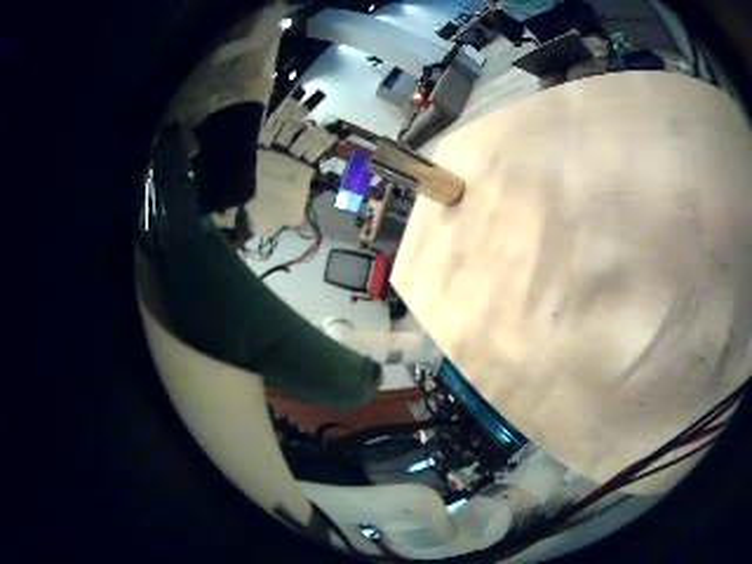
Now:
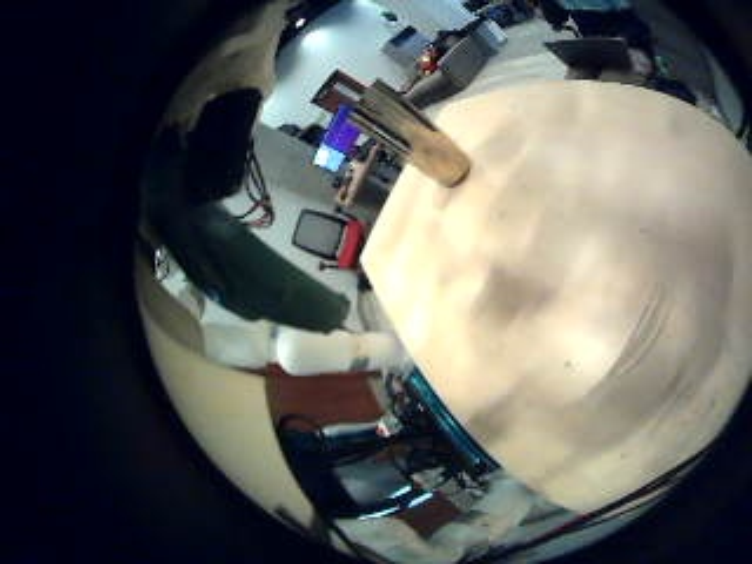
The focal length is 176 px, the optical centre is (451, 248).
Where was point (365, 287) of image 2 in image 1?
[398, 315]
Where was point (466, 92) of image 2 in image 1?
[459, 121]
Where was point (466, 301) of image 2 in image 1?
[475, 287]
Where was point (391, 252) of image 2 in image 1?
[415, 267]
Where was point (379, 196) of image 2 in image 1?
[399, 228]
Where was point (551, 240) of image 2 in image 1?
[526, 225]
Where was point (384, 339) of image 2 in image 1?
[415, 337]
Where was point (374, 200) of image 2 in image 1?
[395, 233]
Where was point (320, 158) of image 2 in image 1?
[341, 202]
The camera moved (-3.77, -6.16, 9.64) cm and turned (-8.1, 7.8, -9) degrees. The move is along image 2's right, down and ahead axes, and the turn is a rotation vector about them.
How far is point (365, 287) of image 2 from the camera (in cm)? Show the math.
In image 1: (398, 315)
Lens distortion: small
Corrected for the turn = (398, 315) rotated by (8.1, -7.8, 9) degrees = (365, 280)
Disparity in y = 280 − 287 = -7 px, too small to triangulate
Depth ≈ 207.2 cm
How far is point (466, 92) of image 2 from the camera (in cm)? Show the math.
In image 1: (459, 121)
Lens distortion: too large to triangulate
Depth ≈ 200.4 cm
